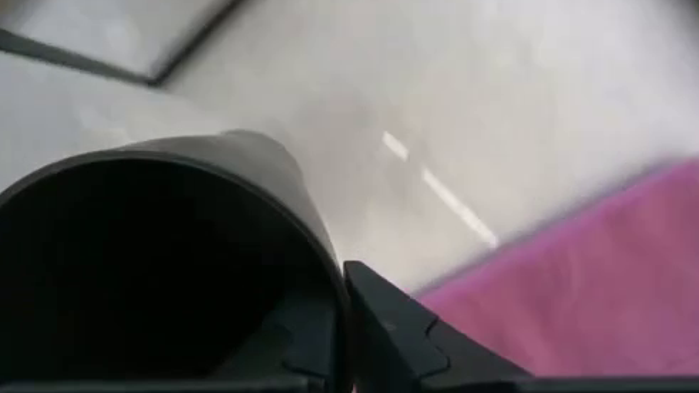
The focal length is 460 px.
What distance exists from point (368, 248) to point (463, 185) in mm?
66

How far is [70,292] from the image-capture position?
0.118 meters

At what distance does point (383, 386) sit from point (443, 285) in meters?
0.207

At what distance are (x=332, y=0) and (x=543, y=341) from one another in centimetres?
23.0

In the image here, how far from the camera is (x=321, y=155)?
27.0 centimetres

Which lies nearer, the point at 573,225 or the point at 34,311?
the point at 34,311

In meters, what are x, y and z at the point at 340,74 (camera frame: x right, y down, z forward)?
(-0.006, -0.069, 0.266)

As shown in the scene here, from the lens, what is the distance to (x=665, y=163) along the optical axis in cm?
28.4

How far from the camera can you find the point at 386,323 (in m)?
0.074

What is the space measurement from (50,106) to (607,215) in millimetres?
324

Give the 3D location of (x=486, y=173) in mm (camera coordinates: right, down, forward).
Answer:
(78, -13, 277)

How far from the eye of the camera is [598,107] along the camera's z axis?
0.914 feet

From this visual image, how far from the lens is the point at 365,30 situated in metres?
0.265

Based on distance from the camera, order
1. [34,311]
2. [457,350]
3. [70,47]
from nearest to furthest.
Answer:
[457,350], [34,311], [70,47]

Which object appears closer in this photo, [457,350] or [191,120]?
[457,350]

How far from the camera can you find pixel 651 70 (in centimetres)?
27.9

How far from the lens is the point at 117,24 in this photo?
255 mm

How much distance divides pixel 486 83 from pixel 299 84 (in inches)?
4.17

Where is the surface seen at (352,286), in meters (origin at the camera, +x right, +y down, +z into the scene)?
(0.000, 0.018, 0.091)

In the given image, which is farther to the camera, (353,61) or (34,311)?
(353,61)

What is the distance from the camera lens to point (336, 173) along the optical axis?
0.271 metres

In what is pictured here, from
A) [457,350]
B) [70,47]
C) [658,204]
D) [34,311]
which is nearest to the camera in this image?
[457,350]

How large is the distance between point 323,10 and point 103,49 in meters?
0.128
